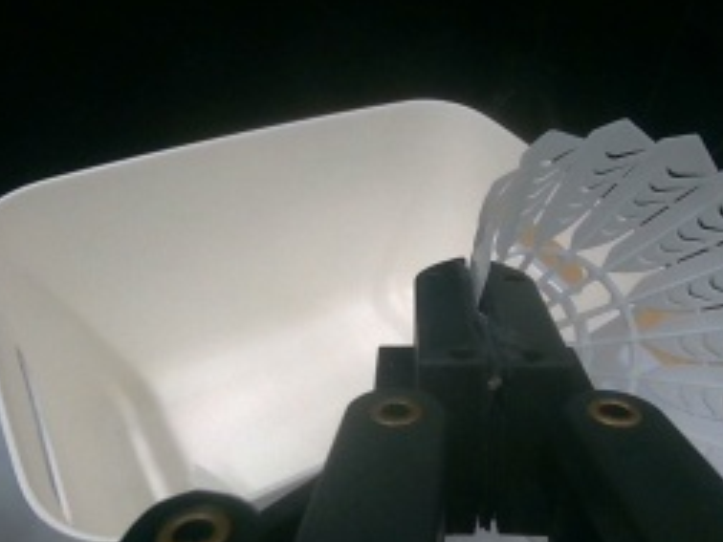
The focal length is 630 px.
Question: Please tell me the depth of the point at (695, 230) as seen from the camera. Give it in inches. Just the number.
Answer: 6.2

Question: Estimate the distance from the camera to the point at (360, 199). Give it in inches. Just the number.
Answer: 14.8

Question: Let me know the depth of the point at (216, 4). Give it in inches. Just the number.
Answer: 46.3

